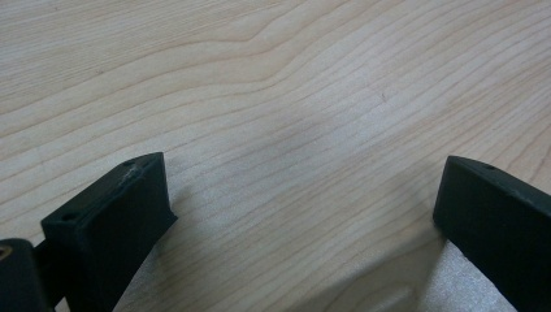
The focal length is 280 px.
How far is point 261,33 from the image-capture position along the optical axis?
0.134 m

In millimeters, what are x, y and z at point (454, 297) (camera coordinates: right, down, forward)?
(55, 44, 87)

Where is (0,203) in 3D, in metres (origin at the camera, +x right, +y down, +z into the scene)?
(-0.097, 0.017, 0.099)

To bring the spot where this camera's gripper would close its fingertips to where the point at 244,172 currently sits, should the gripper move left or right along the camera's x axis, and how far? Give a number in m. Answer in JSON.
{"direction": "left", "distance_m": 0.021}

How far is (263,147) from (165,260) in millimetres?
51

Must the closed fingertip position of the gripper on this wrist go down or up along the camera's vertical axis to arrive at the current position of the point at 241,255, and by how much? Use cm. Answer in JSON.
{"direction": "down", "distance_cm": 2.5}

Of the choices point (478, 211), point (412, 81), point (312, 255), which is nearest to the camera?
point (478, 211)

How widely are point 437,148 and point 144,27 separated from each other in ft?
0.463

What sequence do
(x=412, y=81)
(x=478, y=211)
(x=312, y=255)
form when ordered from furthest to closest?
(x=412, y=81) → (x=312, y=255) → (x=478, y=211)

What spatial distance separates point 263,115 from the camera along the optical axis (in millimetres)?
114

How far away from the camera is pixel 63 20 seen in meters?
0.137

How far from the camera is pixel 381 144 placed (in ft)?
0.357

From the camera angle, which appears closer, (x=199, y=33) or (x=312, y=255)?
(x=312, y=255)

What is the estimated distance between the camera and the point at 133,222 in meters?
0.068

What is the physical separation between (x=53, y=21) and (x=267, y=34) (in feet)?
0.343

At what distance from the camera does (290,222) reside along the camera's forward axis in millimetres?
96

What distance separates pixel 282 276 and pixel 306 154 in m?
0.044

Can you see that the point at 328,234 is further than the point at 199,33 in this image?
No

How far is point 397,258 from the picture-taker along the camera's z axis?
0.091 m

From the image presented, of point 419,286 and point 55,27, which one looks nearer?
point 419,286

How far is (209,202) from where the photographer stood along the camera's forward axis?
0.099m

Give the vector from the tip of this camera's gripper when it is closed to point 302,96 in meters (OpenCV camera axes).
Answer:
(0.002, -0.032, 0.005)

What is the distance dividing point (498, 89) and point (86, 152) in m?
0.171

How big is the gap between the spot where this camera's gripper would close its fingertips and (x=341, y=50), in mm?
62

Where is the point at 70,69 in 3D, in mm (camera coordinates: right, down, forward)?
(-91, -38, 124)

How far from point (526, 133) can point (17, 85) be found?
212mm

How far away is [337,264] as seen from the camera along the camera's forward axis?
0.298ft
